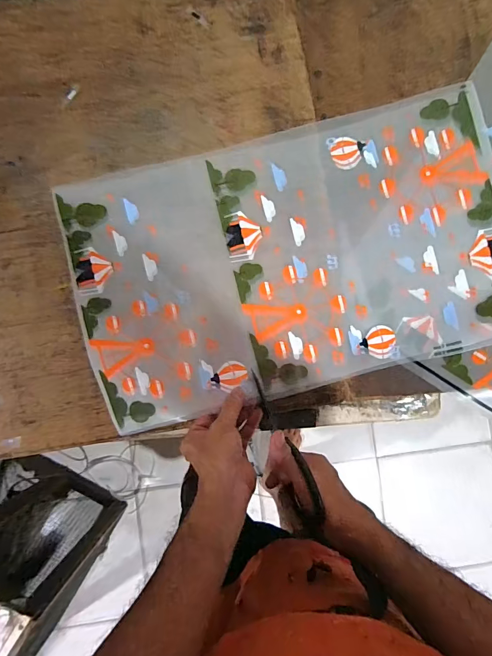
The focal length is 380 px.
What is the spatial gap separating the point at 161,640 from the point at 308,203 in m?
0.504

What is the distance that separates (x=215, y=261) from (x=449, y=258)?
0.311 meters

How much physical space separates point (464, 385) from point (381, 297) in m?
0.158

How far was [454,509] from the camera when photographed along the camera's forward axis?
4.233 ft

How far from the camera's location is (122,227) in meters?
0.527

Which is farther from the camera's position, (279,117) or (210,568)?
(279,117)

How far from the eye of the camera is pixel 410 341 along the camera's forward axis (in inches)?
19.71

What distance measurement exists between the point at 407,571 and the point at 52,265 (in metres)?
0.540

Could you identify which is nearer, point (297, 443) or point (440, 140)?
point (440, 140)

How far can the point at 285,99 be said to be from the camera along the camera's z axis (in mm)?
539

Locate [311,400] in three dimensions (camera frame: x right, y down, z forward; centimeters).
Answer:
(8.8, 9.6, 50.0)

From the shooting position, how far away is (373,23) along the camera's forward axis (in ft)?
1.761

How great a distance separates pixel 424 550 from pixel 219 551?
129.5cm

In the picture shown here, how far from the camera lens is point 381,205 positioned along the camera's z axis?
0.519 m

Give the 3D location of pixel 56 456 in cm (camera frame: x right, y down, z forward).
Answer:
(-60.2, 41.0, 122.0)

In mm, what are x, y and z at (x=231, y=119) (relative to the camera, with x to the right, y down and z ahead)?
(-18, -282, 536)

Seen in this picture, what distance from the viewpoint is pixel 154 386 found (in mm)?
482

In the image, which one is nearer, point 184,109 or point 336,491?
point 336,491

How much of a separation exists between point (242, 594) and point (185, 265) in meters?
0.410

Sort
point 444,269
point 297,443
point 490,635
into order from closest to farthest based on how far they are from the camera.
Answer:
1. point 490,635
2. point 444,269
3. point 297,443

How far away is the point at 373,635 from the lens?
29.3cm

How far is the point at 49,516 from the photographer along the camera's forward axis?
1.171 metres

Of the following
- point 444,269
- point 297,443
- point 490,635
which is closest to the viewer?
point 490,635
